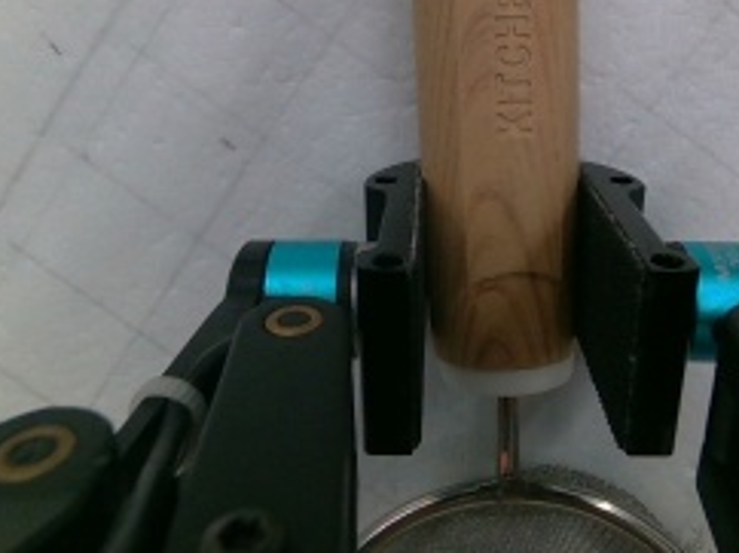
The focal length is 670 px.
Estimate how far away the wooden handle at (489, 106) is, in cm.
8.3
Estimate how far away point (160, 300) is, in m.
0.112
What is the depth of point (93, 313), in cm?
11.2
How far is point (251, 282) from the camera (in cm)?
7.3
